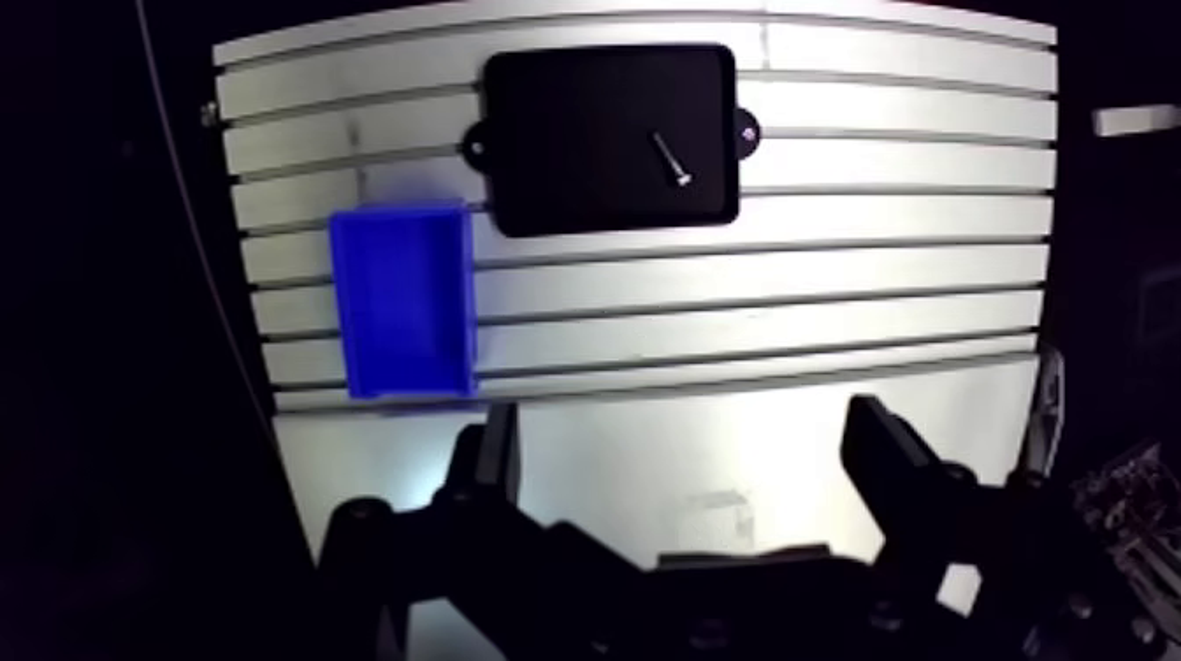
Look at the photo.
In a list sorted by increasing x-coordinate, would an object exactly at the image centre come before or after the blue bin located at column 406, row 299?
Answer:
After
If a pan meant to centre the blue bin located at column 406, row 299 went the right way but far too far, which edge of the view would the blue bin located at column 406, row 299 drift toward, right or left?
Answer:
Right
